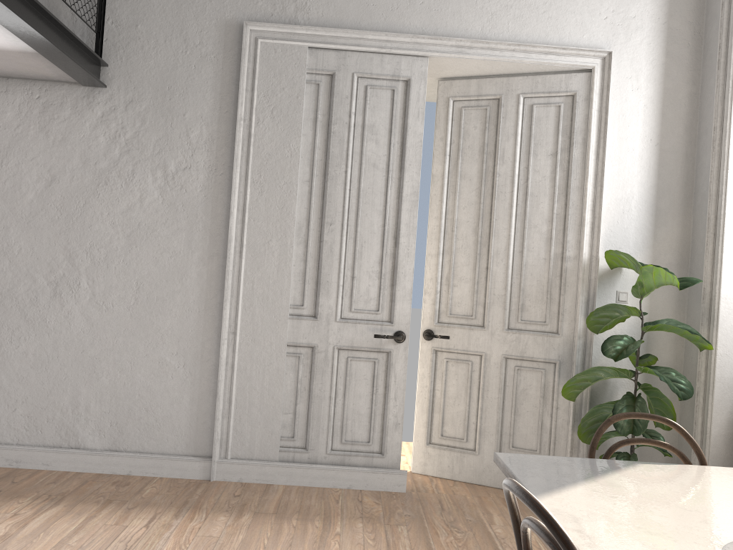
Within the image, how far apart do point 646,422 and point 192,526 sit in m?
2.50

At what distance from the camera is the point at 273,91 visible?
409 cm

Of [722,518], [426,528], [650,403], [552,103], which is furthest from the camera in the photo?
[552,103]

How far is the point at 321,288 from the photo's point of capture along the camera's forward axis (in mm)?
4098

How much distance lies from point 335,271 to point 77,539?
2057 millimetres

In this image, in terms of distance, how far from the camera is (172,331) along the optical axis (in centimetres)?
406

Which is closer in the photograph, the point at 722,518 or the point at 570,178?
the point at 722,518

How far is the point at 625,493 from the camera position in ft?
5.72

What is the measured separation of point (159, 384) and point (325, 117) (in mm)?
2023

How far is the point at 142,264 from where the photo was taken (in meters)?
4.06

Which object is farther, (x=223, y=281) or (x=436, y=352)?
(x=436, y=352)

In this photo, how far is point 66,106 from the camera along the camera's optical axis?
4.06m

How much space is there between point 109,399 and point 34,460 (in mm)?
597

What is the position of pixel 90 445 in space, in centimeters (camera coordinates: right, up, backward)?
(-176, -105, -404)

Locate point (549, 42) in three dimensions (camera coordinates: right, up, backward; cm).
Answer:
(119, 155, -414)

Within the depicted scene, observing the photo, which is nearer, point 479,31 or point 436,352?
point 479,31

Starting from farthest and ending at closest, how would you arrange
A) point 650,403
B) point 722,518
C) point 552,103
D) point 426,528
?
1. point 552,103
2. point 650,403
3. point 426,528
4. point 722,518

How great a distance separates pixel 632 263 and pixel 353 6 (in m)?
2.40

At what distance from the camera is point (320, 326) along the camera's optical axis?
4.10m

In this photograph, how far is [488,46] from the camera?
4.10 metres

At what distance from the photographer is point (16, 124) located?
4051mm

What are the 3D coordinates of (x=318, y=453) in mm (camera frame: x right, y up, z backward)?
(-307, -1117, -4097)

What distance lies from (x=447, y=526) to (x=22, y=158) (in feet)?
11.3
